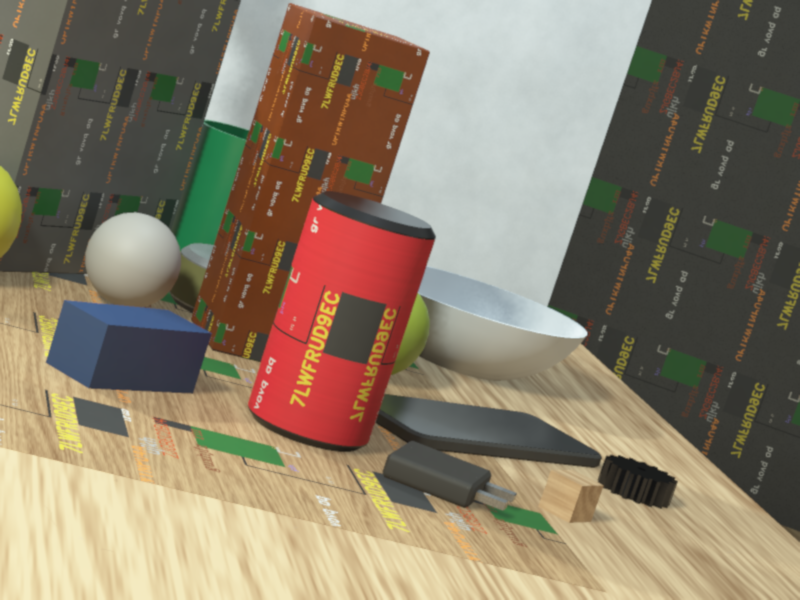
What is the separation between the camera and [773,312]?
164.05 inches

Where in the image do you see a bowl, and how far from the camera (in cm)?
(490, 339), 124.7 cm

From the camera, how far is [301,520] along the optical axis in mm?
852

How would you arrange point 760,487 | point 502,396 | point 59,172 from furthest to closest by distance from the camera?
point 760,487 → point 502,396 → point 59,172

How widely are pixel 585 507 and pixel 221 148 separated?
0.40m

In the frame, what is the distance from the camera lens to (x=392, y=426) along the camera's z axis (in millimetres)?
1061

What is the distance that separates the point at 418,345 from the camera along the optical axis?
1173mm

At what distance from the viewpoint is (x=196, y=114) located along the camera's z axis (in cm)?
125.5

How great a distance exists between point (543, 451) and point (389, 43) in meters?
0.25

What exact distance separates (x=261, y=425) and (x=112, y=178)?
27.7cm

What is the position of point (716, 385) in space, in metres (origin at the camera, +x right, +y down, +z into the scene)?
(0.689, 0.186, 4.210)

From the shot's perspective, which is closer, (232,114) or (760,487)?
(232,114)

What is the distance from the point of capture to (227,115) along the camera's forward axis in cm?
162.8

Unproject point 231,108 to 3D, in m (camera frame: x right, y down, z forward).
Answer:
(-0.142, -0.161, 1.628)

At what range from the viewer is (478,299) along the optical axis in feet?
4.55

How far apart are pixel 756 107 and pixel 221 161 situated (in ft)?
9.89

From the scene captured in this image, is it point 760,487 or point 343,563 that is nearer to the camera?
point 343,563

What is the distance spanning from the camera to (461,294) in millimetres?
1386

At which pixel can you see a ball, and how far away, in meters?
[133,260], 1.128 meters
